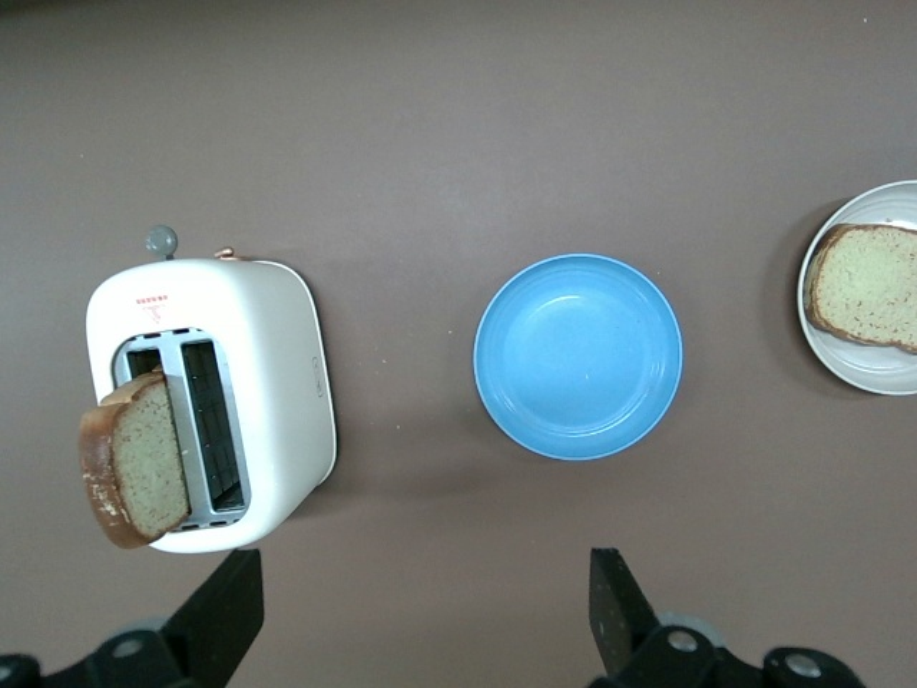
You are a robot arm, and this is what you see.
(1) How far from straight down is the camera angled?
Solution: Approximately 6°.
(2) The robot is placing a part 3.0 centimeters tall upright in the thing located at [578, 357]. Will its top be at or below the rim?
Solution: No.
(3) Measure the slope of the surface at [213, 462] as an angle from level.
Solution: Approximately 58°.
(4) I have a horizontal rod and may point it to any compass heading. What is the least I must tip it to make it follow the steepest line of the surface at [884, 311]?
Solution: Approximately 9°.
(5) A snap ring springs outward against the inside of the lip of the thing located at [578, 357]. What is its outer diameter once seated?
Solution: Approximately 18.7 centimeters.
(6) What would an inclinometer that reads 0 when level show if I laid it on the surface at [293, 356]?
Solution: Approximately 89°.
